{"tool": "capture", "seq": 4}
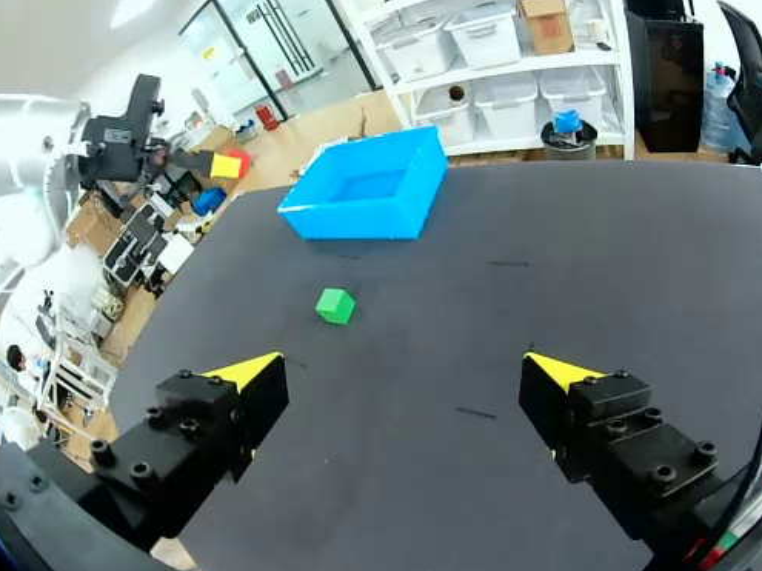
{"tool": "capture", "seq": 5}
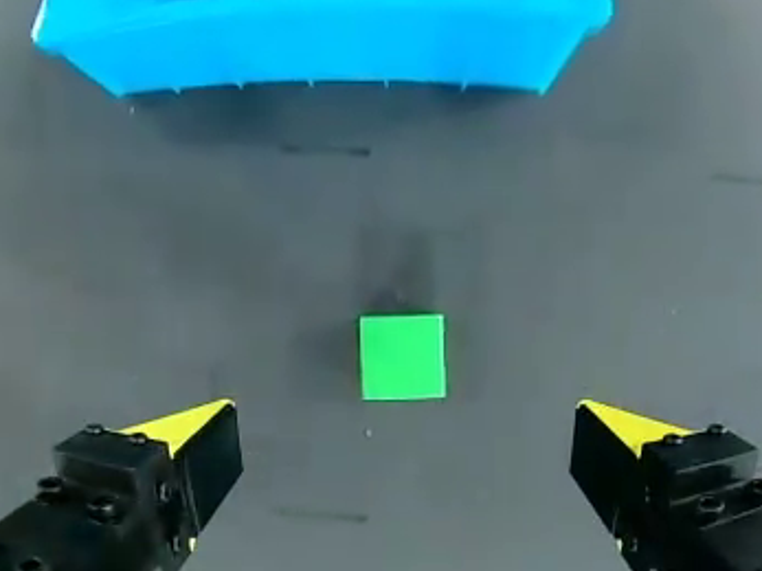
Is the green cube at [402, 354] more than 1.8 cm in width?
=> yep
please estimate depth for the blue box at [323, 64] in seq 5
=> 17.8 cm or so.
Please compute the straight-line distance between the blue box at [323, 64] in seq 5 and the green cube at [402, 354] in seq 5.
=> It's about 11.9 cm.
